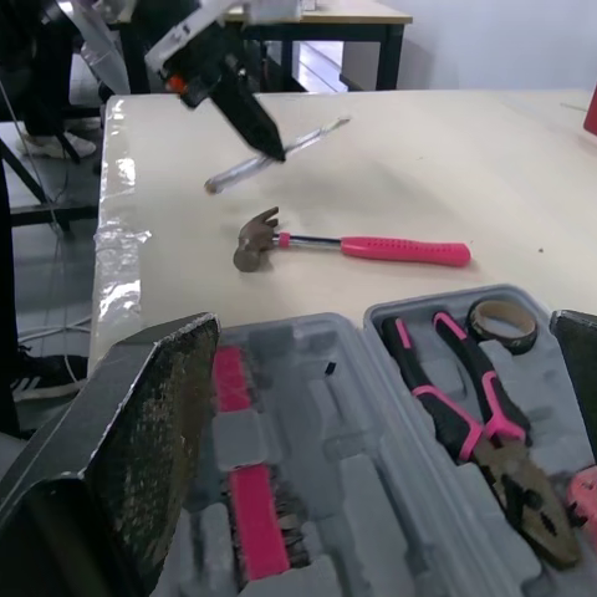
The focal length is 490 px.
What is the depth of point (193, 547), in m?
0.186
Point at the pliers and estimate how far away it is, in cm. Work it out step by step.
Position in the image: (493, 444)
Edge pixels: (452, 457), (514, 422)
Apparent span = √((514 - 452)² + (457 - 422)²) = 71 px
Actual span ≈ 3.5 cm
Depth = focal length × actual span / apparent span = 490 × 3.5 / 71 = 24.2 cm
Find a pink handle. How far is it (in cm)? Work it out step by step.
Position in the image: (368, 248)
Edge pixels: (340, 247), (471, 255)
Apparent span = √((471 - 340)² + (255 - 247)²) = 131 px
Actual span ≈ 10.0 cm
Depth = focal length × actual span / apparent span = 490 × 10.0 / 131 = 37.4 cm
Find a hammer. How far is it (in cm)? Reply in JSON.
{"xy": [258, 236], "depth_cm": 35.9}
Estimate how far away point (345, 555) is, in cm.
19.4
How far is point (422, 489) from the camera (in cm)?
20.7
